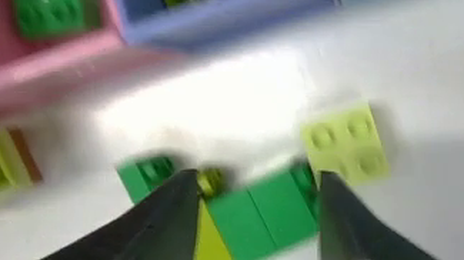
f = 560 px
In the picture, would the pale yellow-green plastic brick located at (343, 145) be moved right or left to get to the dark green lego located at (143, 175)?
A. left
B. right
A.

Based on the photo, is the pale yellow-green plastic brick located at (343, 145) narrow enough to grip with fingers that open to 70 millimetres?
A. No
B. Yes
B.

